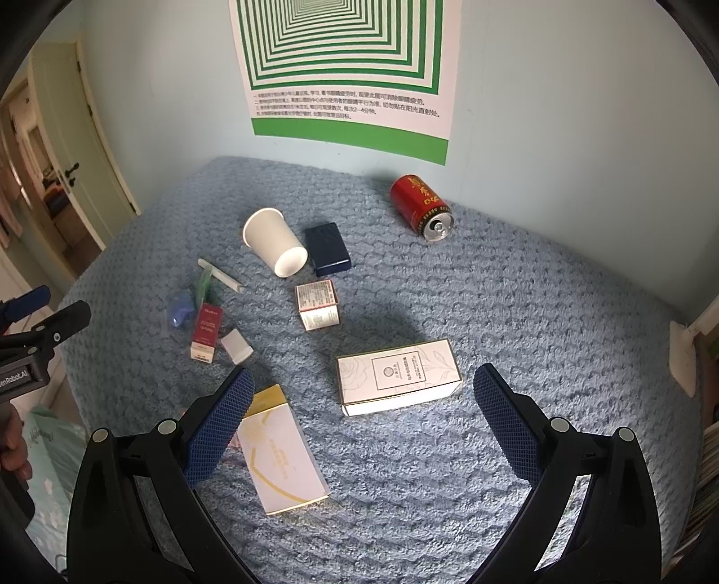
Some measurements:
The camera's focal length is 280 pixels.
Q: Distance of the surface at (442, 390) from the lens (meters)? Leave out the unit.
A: 0.230
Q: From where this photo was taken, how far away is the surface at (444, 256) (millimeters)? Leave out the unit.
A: 375
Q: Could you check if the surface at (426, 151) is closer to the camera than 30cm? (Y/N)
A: N
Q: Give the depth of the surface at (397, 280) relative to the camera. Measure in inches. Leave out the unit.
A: 13.9
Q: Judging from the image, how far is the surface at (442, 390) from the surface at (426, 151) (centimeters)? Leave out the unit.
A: 38.0
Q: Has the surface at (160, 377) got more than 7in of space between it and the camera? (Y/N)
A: Y
